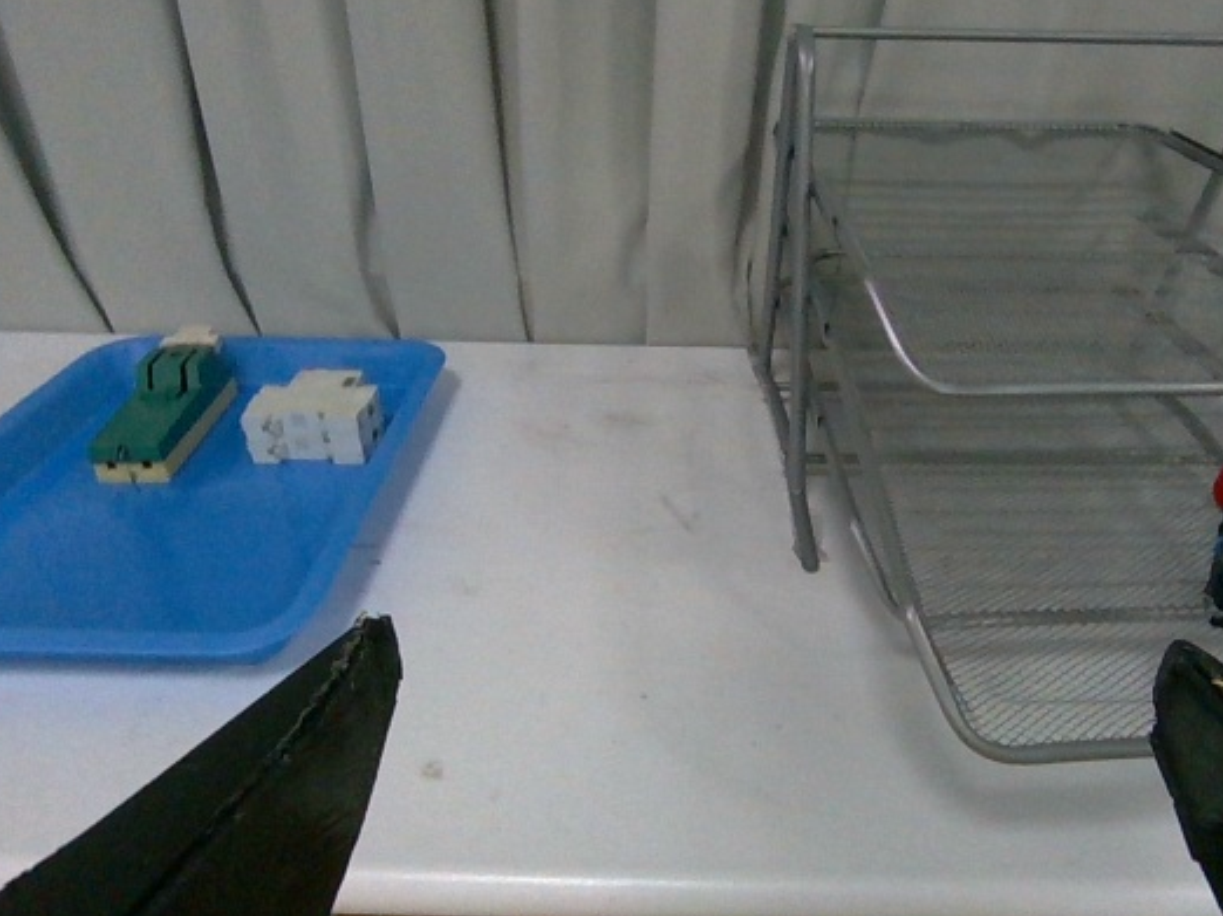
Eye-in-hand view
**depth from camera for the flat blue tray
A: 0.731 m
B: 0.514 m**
B

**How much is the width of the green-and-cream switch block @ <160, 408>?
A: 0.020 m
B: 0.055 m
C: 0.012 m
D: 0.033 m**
B

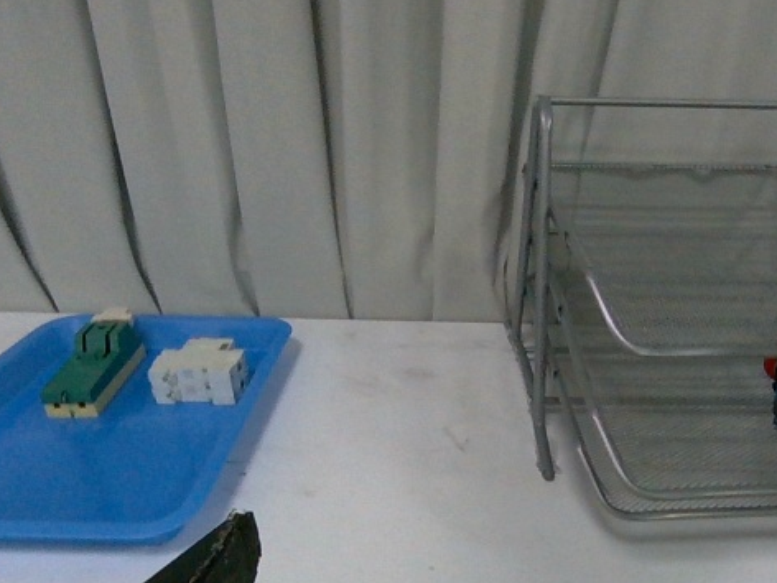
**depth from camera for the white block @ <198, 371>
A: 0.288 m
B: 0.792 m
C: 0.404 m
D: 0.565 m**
D

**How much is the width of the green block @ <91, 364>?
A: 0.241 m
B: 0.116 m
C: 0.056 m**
C

